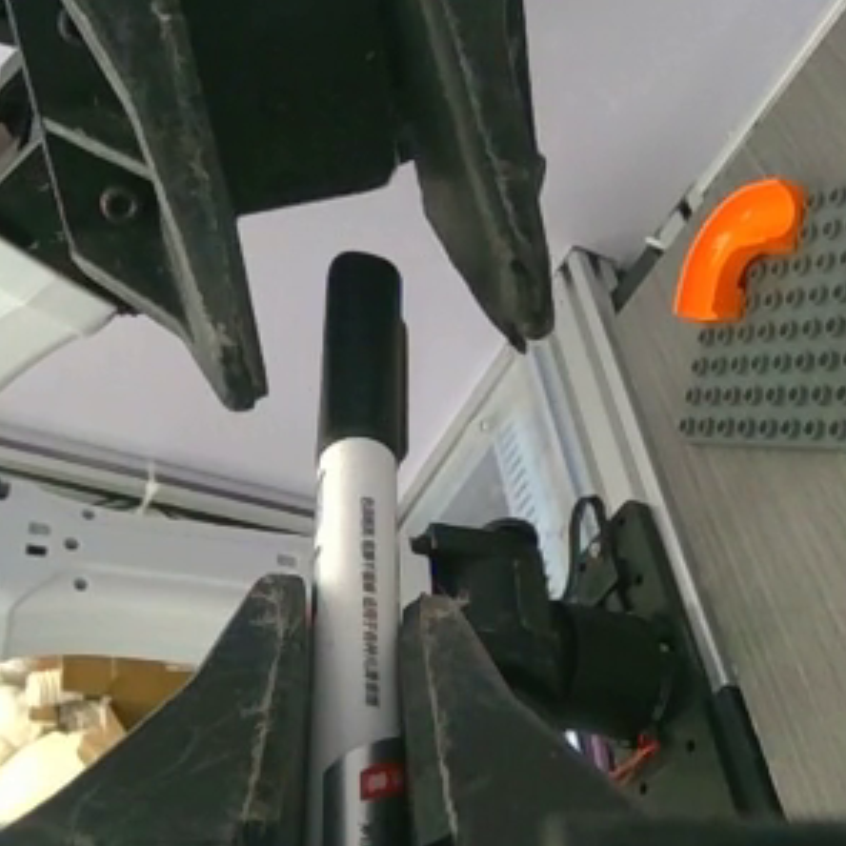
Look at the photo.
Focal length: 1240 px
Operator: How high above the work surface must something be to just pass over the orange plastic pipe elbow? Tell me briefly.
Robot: It reaches 1.2 inches.
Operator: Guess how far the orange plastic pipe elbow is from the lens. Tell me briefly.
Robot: 24.0 inches from the camera.
